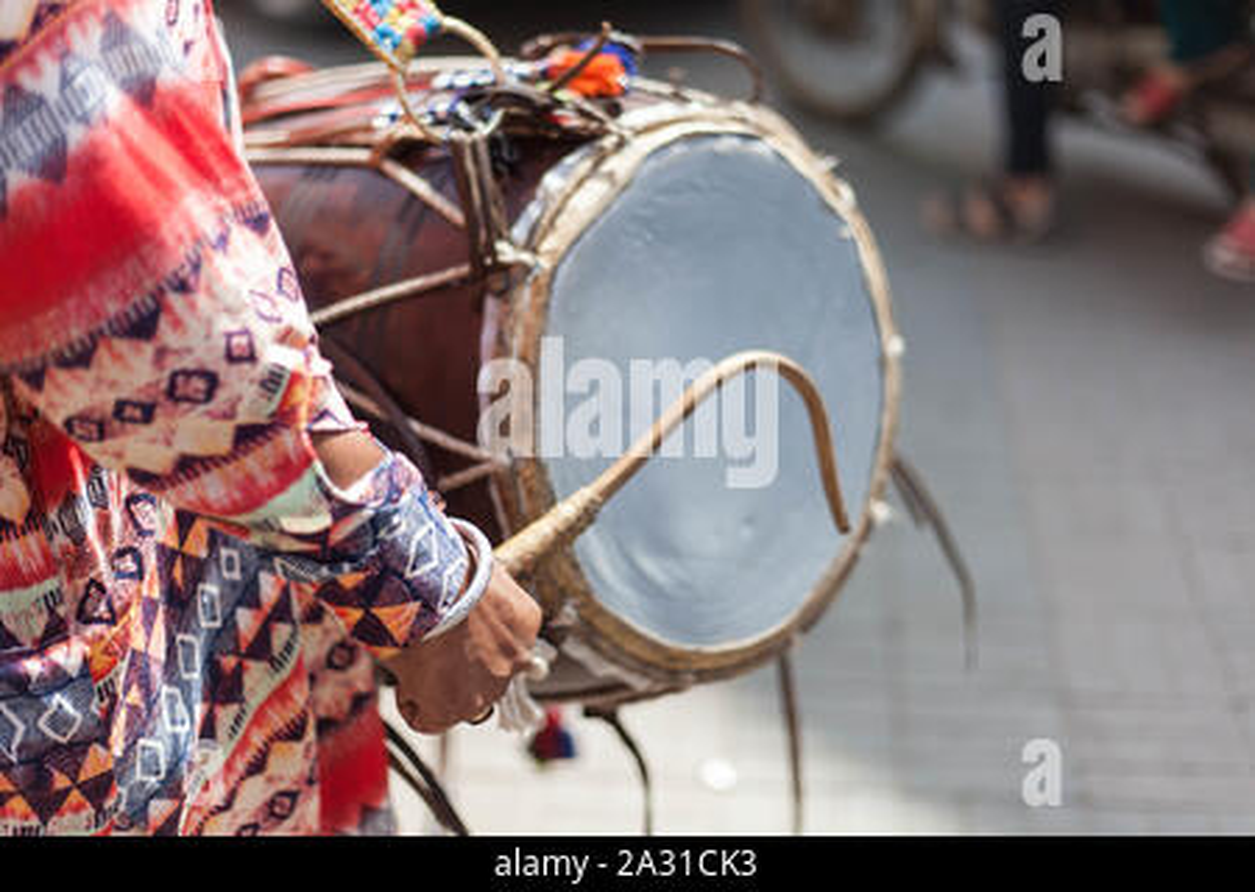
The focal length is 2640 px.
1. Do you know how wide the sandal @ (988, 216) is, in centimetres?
8.3
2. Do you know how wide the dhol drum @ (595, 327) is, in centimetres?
33.1
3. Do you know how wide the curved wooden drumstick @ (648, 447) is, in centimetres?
13.0
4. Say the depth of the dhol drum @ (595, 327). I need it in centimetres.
170.8
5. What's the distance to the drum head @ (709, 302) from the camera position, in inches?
69.4
